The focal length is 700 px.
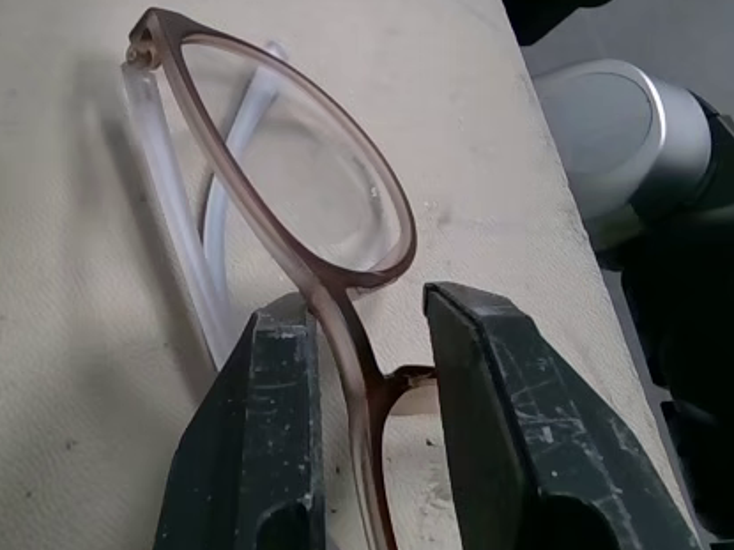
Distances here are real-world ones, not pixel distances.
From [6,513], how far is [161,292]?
40 mm

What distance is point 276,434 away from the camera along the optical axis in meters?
0.069

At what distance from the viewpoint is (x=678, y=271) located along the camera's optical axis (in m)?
0.312

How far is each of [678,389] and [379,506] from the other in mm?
259

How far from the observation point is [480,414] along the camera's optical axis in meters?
0.076

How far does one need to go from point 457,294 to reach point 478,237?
5.0 cm

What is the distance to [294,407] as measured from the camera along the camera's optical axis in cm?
7.2

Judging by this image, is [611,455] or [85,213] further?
[85,213]

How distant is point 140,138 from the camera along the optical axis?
0.120 m

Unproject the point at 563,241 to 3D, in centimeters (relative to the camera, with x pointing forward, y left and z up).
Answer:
(15.1, -4.1, 0.7)

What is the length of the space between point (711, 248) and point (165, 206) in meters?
0.250

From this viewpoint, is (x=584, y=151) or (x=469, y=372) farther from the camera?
(x=584, y=151)

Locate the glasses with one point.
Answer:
(283, 186)

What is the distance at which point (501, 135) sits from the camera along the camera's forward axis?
0.156 meters

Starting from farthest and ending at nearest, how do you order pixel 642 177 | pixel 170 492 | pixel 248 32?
1. pixel 642 177
2. pixel 248 32
3. pixel 170 492

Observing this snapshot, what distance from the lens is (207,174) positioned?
0.406ft

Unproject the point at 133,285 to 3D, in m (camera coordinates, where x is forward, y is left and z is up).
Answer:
(0.113, 0.039, -0.002)

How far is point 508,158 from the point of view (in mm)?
154
